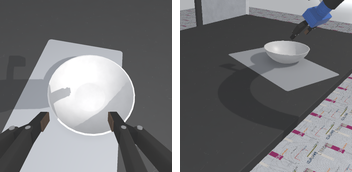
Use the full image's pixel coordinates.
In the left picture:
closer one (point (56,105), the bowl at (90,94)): Point (56,105).
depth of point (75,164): 8.5 inches.
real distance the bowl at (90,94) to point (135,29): 13.2 inches.
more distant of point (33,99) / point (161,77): Point (161,77).
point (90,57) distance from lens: 10.9 inches.
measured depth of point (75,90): 11.2 inches.
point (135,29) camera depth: 16.4 inches.
